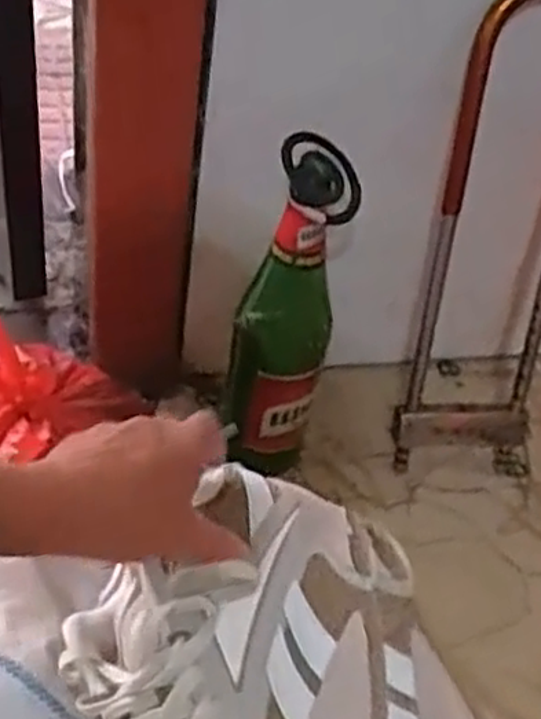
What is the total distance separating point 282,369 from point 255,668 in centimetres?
29.1

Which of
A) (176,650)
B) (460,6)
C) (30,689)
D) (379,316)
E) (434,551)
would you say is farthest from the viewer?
(379,316)

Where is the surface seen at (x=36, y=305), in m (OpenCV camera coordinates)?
(-0.214, -0.049, 0.854)

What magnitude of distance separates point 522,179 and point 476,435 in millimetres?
209

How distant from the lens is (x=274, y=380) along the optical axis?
685mm

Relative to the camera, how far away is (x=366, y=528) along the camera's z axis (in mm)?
482

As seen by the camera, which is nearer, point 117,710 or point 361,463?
point 117,710

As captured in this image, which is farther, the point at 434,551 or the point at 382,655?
the point at 434,551

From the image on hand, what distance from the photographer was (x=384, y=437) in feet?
2.63

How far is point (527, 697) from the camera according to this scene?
68.1 cm

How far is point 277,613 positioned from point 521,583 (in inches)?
14.33

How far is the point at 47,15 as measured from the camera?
121.4 cm

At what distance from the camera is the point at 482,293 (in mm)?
840

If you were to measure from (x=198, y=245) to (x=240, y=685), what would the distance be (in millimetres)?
427

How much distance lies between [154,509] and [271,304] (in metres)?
0.30

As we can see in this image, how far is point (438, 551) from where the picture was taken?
751mm

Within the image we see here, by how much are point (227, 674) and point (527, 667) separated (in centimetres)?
35.1

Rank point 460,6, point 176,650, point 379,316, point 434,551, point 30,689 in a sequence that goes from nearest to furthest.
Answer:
point 176,650
point 30,689
point 460,6
point 434,551
point 379,316

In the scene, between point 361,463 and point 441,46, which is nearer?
point 441,46

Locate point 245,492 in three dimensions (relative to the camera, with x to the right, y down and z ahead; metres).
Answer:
(-0.013, 0.069, 0.484)

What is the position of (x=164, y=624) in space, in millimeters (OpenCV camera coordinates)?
(-49, 122, 434)

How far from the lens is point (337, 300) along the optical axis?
2.661ft

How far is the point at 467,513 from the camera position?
2.548ft
